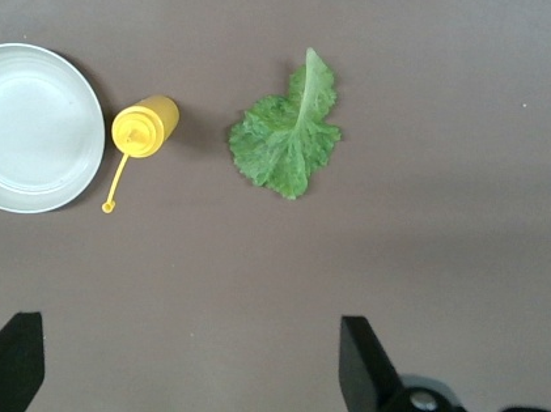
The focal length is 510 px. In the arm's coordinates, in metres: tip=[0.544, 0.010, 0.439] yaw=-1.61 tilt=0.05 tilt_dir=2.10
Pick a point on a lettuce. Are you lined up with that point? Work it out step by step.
Lettuce: at (288, 132)
Going straight down, the gripper lands at: (233, 140)
Error right in the image ≈ 0.063 m
Error up in the image ≈ 0.010 m
Image right, in the arm's axes = (cos(yaw), sin(yaw)) = (cos(-1.61), sin(-1.61)) = (-0.039, -0.999)
Image up, in the arm's axes = (-sin(yaw), cos(yaw)) = (0.999, -0.039)
Move = error right × image right + error up × image up = 0.063 × (-0.039, -0.999) + 0.010 × (0.999, -0.039) = (0.008, -0.063) m
Goal = tip + move = (0.544, 0.010) + (0.008, -0.063) = (0.552, -0.053) m
Distance to move = √(0.008² + (-0.063)²) = 0.064 m
Lined up (within 0.02 m)? 0.064 ≥ 0.02, so no
